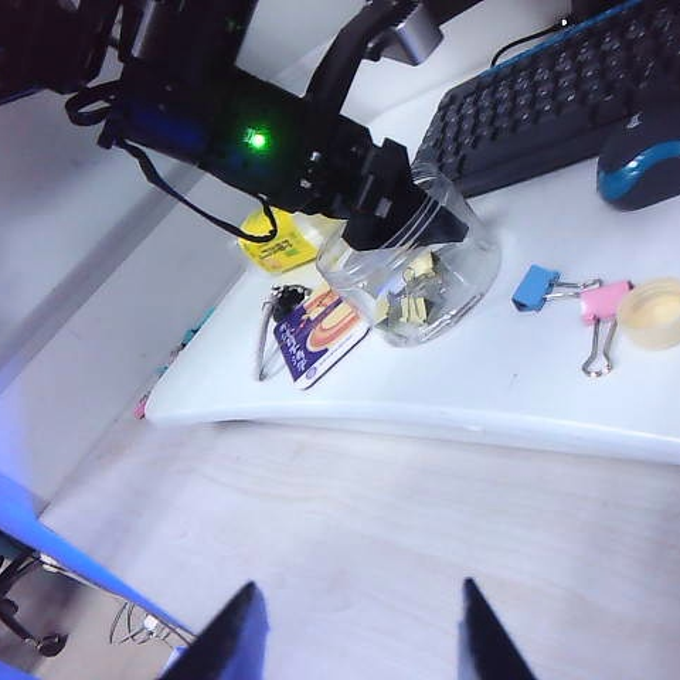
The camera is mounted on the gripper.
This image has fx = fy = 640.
How big is the gap between the gripper tips and the pink clip near (598, 301), in centimeters?
Answer:
23.8 centimetres
Figure out the distance from the fingertips to the blue computer mouse. (Unit: centimeters)
Answer:
28.8 centimetres
Distance, please: fingertips to the blue clip near (539, 282). (Unit: centimeters)
Answer:
27.3 centimetres
